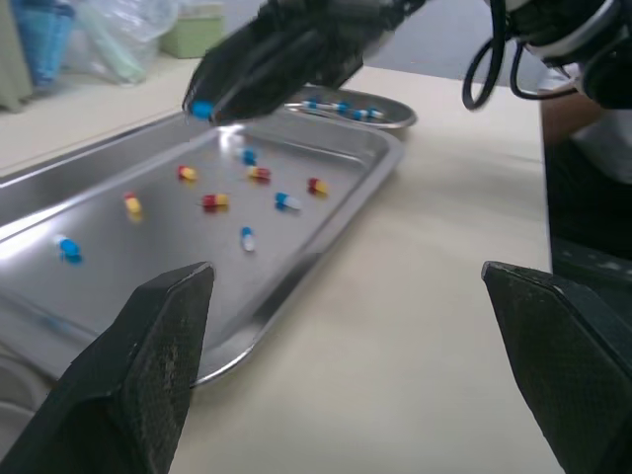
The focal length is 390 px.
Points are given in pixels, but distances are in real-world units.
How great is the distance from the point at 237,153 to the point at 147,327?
0.971 feet

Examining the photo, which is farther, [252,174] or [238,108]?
[252,174]

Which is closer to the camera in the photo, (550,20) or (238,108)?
(238,108)

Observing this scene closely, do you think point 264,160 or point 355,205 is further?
point 264,160

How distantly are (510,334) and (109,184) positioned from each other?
0.912 feet

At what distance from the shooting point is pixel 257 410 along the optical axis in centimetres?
14.0

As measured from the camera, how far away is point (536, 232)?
26.1 centimetres

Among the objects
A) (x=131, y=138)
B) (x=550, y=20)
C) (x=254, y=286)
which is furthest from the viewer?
(x=131, y=138)

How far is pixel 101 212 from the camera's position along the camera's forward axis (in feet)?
0.811

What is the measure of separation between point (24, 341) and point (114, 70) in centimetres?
45.8

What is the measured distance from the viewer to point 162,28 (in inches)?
22.54

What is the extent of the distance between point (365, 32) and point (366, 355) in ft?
0.470

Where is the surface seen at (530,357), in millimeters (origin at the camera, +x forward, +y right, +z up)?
(80, 44, -25)

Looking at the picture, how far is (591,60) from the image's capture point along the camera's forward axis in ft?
0.849

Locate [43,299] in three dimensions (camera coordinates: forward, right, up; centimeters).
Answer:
(18.3, -13.1, -3.1)

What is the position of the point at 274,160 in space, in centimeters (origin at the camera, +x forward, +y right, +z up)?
(33.7, -3.9, 6.5)

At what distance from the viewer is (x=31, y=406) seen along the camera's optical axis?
4.90 inches

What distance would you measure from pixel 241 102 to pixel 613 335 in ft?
0.485

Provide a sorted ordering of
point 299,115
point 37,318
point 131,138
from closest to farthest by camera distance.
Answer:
point 37,318
point 131,138
point 299,115

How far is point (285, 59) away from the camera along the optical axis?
16.4 cm

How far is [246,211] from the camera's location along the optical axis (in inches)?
10.33

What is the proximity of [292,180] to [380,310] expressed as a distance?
0.502 ft

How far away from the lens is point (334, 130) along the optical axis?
364mm
